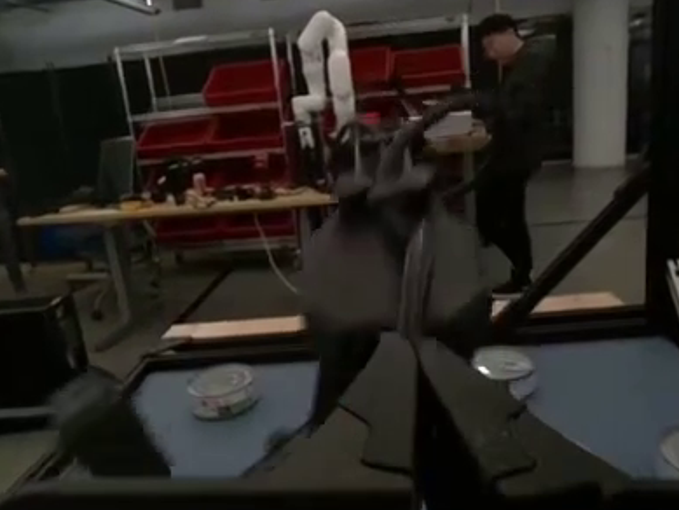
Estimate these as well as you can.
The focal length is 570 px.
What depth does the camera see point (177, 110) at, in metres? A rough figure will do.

3.84 metres.

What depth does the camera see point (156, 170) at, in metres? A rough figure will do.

3.38 metres.

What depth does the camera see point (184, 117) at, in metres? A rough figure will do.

3.74 metres.

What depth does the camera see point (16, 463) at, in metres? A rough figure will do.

2.16 metres.

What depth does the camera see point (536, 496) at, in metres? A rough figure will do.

0.05 metres.

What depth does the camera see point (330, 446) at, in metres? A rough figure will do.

0.06 metres.

